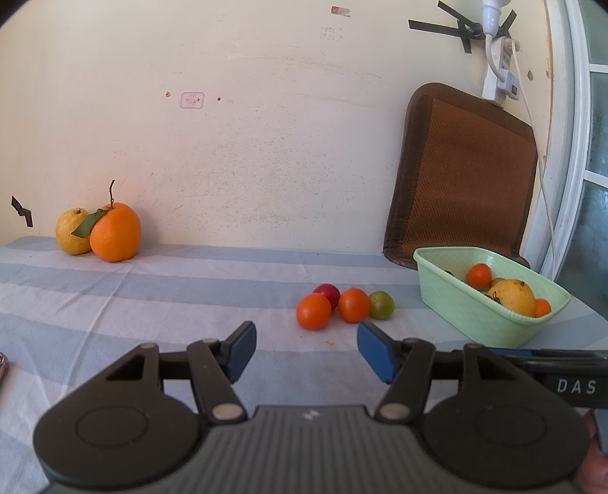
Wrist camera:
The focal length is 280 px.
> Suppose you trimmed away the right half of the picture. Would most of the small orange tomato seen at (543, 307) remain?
No.
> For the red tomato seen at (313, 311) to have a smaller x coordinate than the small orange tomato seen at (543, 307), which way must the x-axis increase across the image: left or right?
Right.
